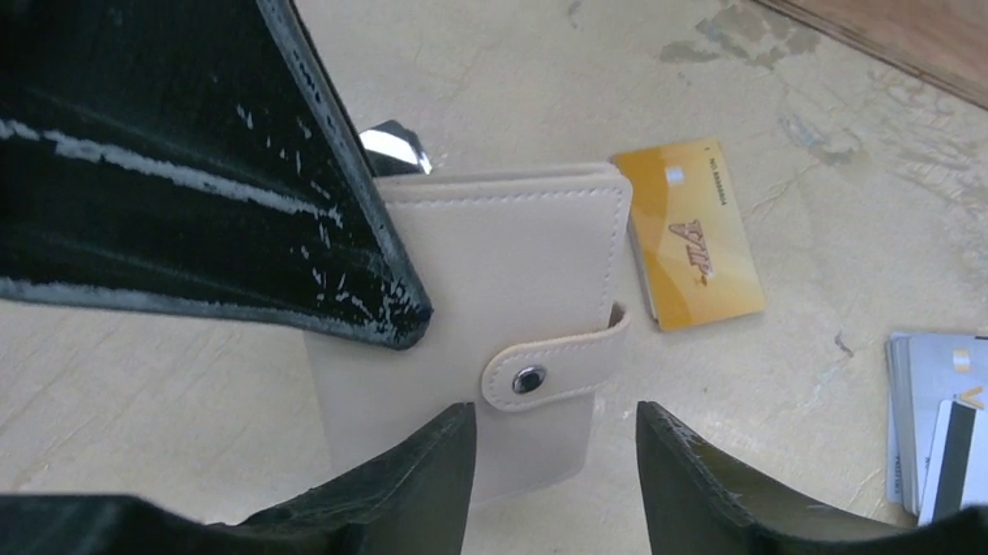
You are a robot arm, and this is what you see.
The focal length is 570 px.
Operator: What size is the orange-yellow card along its longest edge? (in centimetres) Number only.
Robot: 9.1
Operator: Does the orange-yellow card surpass 9.8 cm in width? Return a boolean.
Robot: false
